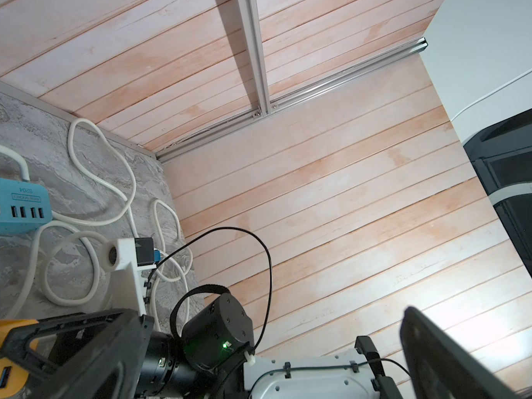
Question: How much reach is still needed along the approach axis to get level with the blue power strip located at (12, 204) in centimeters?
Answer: 17.5 centimetres.

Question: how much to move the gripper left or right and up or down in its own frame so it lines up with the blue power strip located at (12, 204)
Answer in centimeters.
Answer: Left 28.2 centimetres and down 6.8 centimetres.

